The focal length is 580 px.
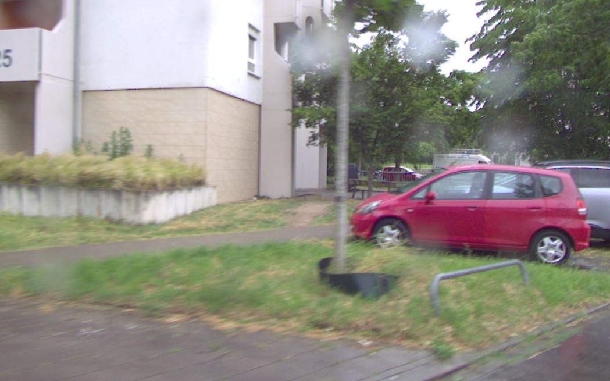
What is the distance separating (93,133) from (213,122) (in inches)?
139

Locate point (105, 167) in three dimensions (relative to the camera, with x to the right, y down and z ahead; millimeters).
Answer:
(-4157, -464, 11675)

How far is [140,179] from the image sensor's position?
1141 centimetres

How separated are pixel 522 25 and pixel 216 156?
1725 cm

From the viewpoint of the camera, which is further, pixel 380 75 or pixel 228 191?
pixel 380 75

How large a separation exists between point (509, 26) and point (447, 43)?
10827mm

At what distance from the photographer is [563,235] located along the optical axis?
375 inches

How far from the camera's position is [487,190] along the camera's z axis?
969cm

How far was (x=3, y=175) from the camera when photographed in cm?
1215

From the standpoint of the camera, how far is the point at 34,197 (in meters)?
11.8

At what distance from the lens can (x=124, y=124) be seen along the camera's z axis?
51.0ft

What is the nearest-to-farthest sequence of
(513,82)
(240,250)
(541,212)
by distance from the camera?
(240,250)
(541,212)
(513,82)

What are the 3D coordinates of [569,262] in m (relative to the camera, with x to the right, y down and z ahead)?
(3.73, 0.98, 8.72)

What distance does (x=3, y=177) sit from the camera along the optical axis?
12155 mm

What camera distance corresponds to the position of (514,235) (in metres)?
9.57

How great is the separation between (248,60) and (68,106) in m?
5.65

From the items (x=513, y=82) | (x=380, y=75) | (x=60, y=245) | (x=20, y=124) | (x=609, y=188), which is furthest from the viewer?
(x=513, y=82)

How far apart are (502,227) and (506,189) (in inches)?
61.0

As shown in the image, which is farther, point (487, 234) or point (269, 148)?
point (269, 148)

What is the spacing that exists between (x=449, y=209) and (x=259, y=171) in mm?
10485

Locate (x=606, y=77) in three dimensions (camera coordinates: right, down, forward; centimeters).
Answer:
(1074, -394, 2188)

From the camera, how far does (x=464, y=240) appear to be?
9.69 m
